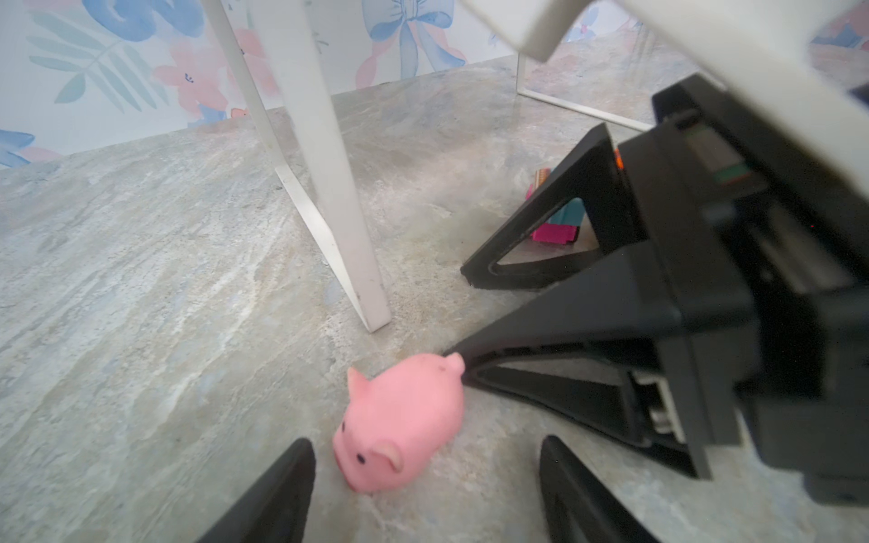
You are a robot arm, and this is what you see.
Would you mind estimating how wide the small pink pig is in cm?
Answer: The real width of the small pink pig is roughly 3.8cm.
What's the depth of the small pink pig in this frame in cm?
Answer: As far as I can tell, the small pink pig is 9.4cm from the camera.
